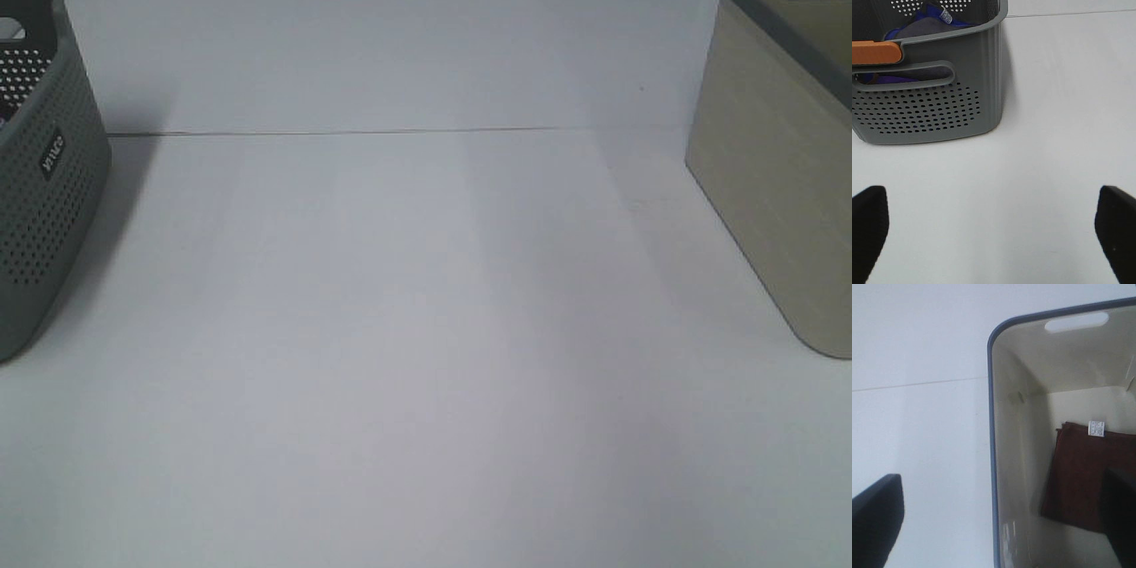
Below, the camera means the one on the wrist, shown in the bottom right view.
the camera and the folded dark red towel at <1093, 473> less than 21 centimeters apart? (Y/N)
N.
